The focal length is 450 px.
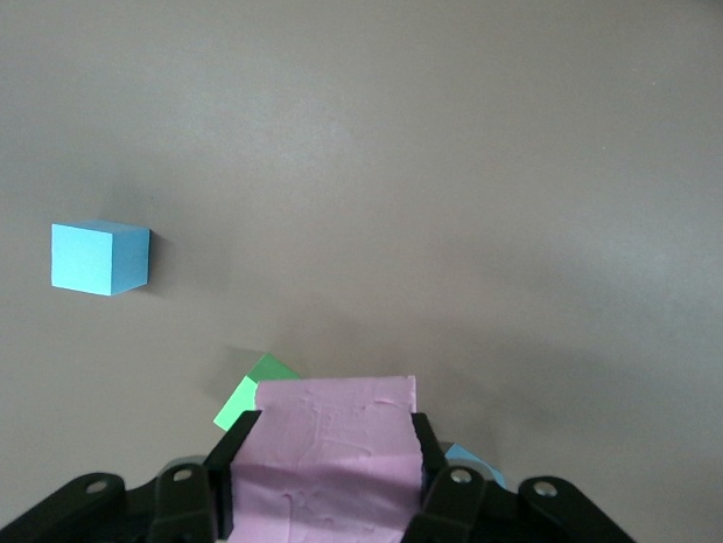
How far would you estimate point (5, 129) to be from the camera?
18.07 inches

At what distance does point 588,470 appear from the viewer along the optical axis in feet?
1.495

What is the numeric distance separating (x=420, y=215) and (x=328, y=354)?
0.168 m

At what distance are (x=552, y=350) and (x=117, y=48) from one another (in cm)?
51.2

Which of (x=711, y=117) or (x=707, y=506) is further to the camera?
(x=707, y=506)

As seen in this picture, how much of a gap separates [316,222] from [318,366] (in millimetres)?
148

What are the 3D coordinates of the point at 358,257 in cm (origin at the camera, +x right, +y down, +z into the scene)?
(-0.3, -1.4, 44.4)

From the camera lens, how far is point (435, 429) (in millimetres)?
466

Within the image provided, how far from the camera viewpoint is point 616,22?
387 mm

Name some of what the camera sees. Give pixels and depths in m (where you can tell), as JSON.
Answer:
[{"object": "pink block", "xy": [322, 460], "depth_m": 0.127}, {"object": "green block", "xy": [251, 385]}]

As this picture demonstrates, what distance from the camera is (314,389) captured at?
164 millimetres

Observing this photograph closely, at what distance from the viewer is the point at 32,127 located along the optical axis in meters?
0.456

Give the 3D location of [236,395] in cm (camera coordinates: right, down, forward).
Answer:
(-11.6, 11.5, 41.6)

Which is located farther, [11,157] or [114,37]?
[11,157]

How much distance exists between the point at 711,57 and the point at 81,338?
66.4 centimetres

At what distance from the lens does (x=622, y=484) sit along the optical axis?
1.491ft

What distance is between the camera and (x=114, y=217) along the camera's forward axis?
46.4 centimetres

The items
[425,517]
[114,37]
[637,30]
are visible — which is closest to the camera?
[425,517]
